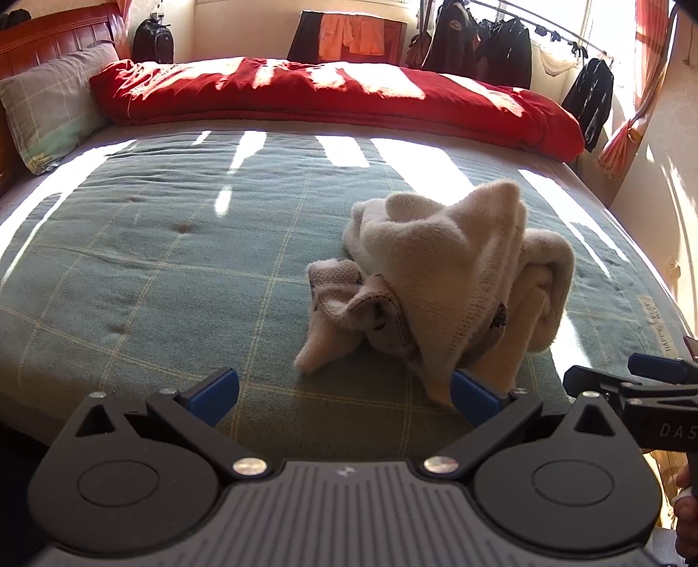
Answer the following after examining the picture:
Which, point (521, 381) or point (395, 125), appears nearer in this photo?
point (521, 381)

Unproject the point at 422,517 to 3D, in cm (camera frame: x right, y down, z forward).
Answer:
(1.2, 3.7, 4.3)

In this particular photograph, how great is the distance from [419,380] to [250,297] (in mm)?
206

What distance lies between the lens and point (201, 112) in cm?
80.6

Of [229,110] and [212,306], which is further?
[229,110]

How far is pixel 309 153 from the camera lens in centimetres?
66.7

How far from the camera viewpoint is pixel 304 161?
638 millimetres

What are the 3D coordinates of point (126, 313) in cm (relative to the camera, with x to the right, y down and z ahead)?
(-25.8, 2.3, 32.0)

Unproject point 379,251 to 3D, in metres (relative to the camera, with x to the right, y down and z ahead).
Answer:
(0.027, -0.033, 0.254)

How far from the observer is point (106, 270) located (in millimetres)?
361

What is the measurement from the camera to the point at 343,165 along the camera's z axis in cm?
63.5

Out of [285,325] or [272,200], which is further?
[272,200]

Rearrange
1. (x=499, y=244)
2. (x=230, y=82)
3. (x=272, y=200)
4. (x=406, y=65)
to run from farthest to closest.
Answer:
(x=406, y=65), (x=230, y=82), (x=272, y=200), (x=499, y=244)

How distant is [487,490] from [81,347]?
1.324 feet

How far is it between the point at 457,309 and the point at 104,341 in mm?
361

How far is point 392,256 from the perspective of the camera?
240mm

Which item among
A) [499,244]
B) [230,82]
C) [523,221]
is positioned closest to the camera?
[499,244]

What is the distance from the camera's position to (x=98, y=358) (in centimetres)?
27.6

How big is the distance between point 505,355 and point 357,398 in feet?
0.490

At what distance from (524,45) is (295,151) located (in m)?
2.117

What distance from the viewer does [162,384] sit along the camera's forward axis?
274 mm

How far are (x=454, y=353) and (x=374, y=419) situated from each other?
106 millimetres

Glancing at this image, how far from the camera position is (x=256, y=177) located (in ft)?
1.861
